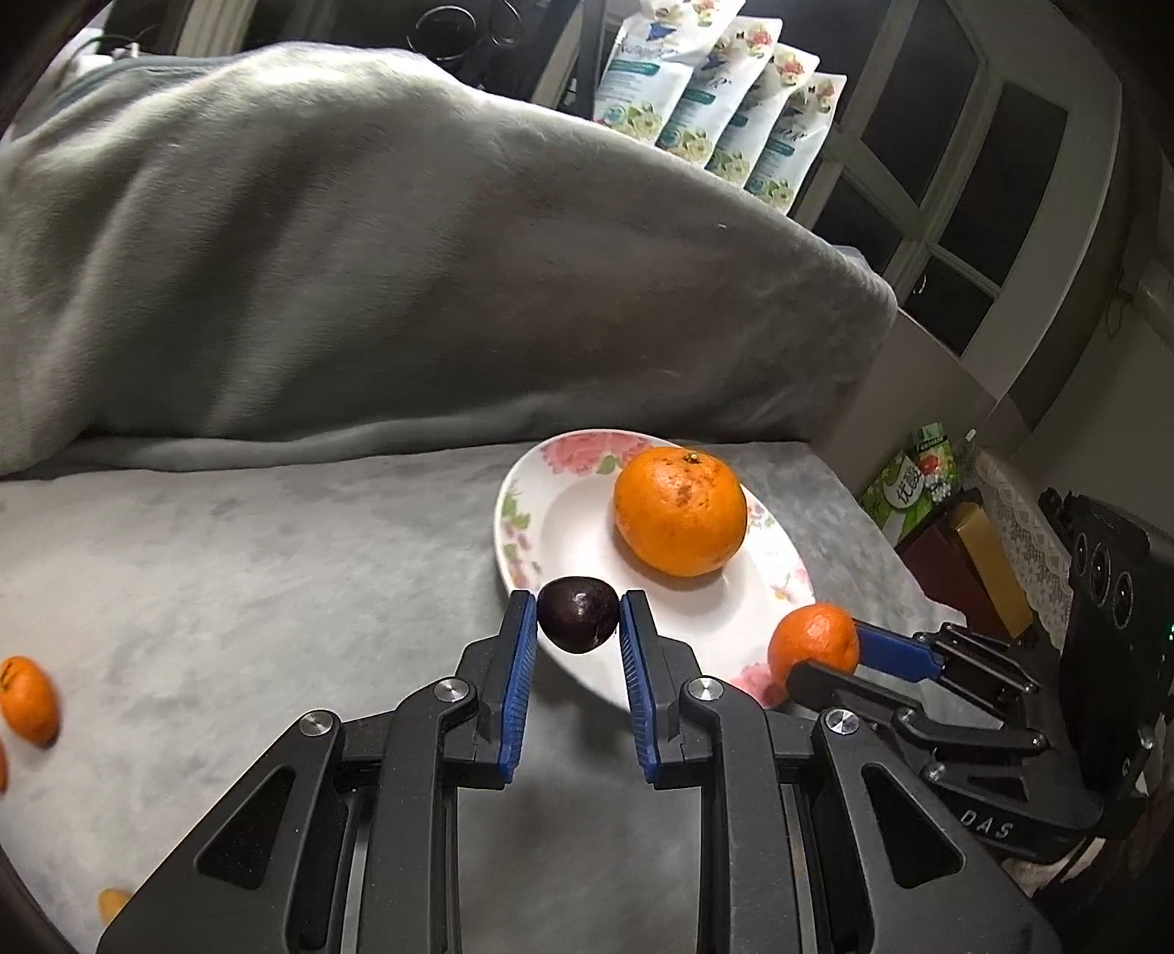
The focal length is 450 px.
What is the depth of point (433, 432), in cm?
25.5
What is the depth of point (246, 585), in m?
0.15
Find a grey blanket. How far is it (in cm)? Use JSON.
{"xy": [279, 253], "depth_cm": 14.8}
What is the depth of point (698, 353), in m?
0.29
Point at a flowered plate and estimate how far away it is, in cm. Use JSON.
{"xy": [552, 511], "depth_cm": 22.7}
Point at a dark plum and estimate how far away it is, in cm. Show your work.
Position in the image: (577, 607)
Edge pixels: (578, 576), (578, 653)
Apparent size = 653 − 576 = 77 px
True size ≈ 2.1 cm
Distance = focal length × true size ÷ apparent size = 450 × 2.1 ÷ 77 = 12.3 cm
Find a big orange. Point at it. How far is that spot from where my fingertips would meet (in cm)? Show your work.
Where the fingertips would meet: at (577, 605), depth ≈ 13.1 cm
Big orange: at (679, 501), depth ≈ 20.5 cm
Forward = object depth − fingertip depth = 20.5 − 13.1 = 7.4 cm
Right of the fingertips ≈ 4.7 cm
Down from the fingertips ≈ -2.8 cm
Total distance = √(forward² + right² + down²) = √(7.4² + 4.7² + (-2.8)²) = 9.2 cm
